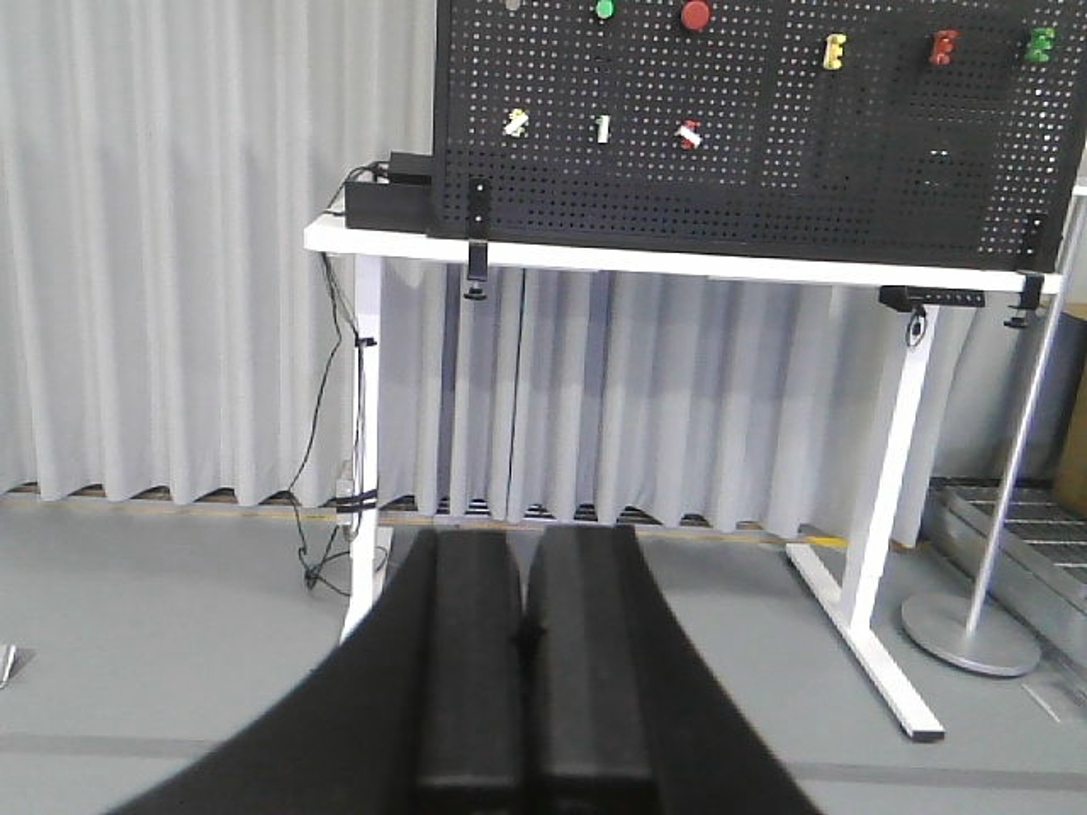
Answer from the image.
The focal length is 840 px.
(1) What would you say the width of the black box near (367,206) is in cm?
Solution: 6.9
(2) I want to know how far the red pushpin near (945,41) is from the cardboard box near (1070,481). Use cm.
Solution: 136.3
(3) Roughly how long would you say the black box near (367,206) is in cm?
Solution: 12.8
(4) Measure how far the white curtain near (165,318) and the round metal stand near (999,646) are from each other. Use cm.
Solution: 197.8
